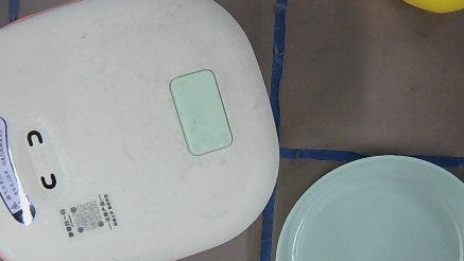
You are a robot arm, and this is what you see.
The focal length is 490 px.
(1) Any idea how wide the pale green button is?
Solution: Around 2.6 cm
(2) Give the depth of the pale green button relative to the camera.
Solution: Around 27.3 cm
(3) Work out how long the pale green button is.
Solution: Around 4.4 cm
